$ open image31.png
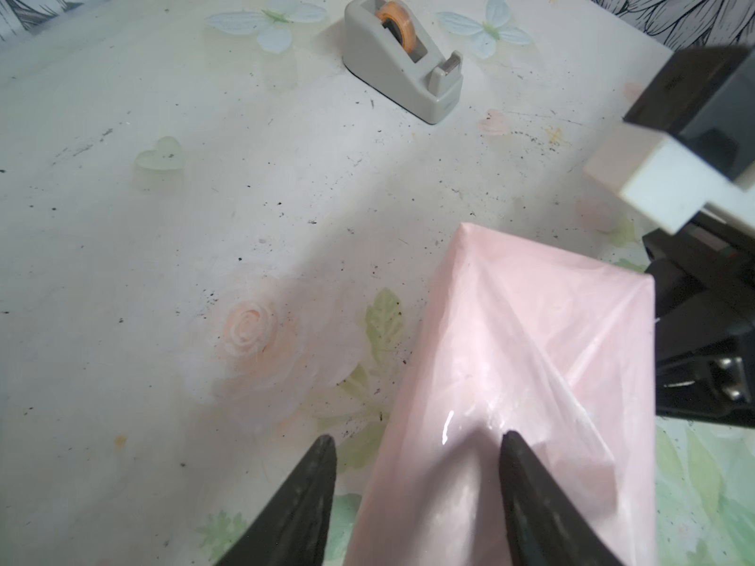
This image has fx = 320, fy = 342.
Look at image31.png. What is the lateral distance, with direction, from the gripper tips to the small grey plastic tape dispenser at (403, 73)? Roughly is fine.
1 centimeter to the left
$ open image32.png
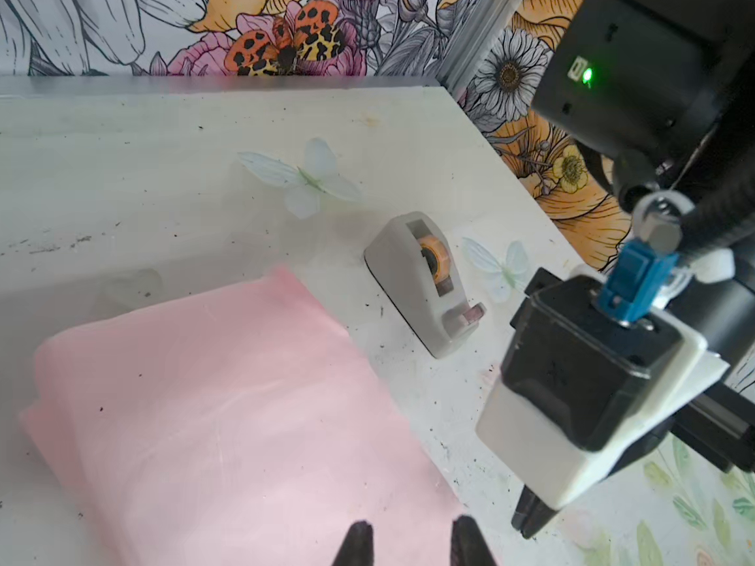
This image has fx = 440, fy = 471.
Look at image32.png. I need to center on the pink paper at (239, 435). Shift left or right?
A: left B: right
A
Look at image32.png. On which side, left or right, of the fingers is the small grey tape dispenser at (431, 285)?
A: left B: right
B
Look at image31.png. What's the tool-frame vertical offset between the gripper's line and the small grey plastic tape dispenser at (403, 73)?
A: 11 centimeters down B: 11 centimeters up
B
